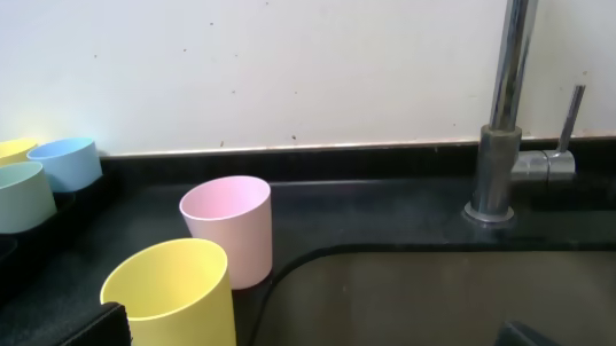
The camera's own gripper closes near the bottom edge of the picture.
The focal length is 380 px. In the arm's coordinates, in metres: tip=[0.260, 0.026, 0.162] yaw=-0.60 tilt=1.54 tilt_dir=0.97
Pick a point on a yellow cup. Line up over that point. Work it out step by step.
Yellow cup: pixel (170, 283)
Where the gripper would land: below the image
Error right in the image ≈ -0.116 m
Error up in the image ≈ 0.135 m
Image right, in the arm's axes = (cos(yaw), sin(yaw)) = (cos(-0.60), sin(-0.60)) = (0.825, -0.565)
Image up, in the arm's axes = (-sin(yaw), cos(yaw)) = (0.565, 0.825)
Move = error right × image right + error up × image up = -0.116 × (0.825, -0.565) + 0.135 × (0.565, 0.825) = (-0.019, 0.177) m
Target = tip + move = (0.260, 0.026) + (-0.019, 0.177) = (0.241, 0.203) m
Distance to move = √((-0.019)² + 0.177²) = 0.178 m
Lined up already (within 0.02 m)? 0.178 ≥ 0.02, so no
